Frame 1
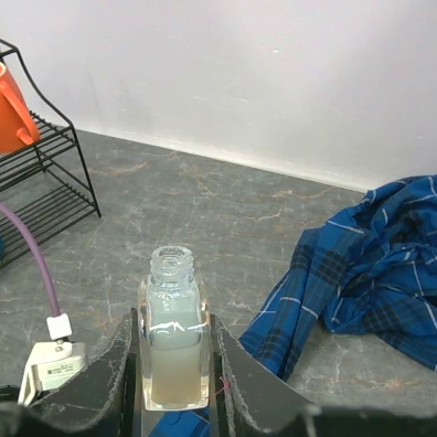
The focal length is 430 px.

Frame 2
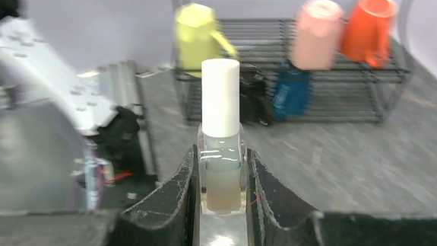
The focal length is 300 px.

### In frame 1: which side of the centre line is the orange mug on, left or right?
left

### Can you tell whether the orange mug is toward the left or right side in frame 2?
right

